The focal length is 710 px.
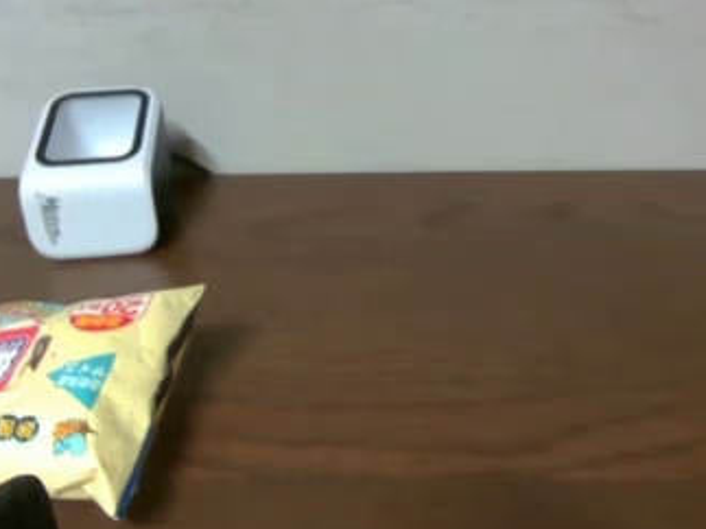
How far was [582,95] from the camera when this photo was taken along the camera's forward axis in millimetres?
562

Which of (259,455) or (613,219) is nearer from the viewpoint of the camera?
(259,455)

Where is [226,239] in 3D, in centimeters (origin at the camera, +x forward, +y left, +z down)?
(52.6, 9.1, -1.8)

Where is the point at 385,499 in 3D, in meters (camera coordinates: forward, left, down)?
(0.303, -0.015, 0.101)

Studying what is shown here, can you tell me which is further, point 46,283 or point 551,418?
point 46,283

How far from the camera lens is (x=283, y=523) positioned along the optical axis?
0.30m

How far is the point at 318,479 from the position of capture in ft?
1.04

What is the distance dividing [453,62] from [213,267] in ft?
0.81

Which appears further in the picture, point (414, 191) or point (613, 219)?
point (414, 191)

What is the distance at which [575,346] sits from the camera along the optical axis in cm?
38.3

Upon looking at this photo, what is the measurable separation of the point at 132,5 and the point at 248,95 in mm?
108

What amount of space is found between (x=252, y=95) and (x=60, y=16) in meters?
0.16

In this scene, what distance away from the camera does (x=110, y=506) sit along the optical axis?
0.29 meters

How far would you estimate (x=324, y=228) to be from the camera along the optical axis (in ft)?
1.73

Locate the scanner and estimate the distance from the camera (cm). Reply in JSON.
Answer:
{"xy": [90, 171], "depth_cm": 48.7}

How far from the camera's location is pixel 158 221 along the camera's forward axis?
51.5cm

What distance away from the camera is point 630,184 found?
0.56 m

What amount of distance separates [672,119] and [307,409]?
400 mm
